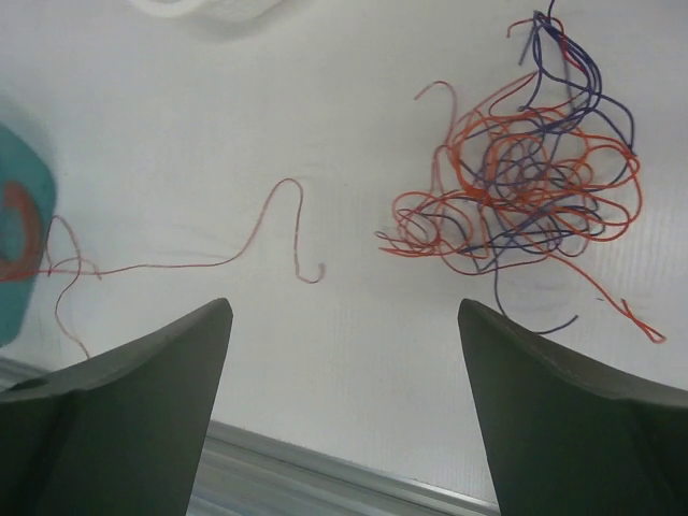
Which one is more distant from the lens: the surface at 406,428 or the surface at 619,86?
The surface at 406,428.

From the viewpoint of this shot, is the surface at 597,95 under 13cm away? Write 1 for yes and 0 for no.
0

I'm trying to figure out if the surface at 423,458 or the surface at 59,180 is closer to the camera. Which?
The surface at 423,458.

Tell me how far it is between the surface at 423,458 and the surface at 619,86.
33.4cm.

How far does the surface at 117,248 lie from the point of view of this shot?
50.0cm.

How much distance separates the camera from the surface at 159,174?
46.3cm.

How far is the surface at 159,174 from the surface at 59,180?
17.2cm.

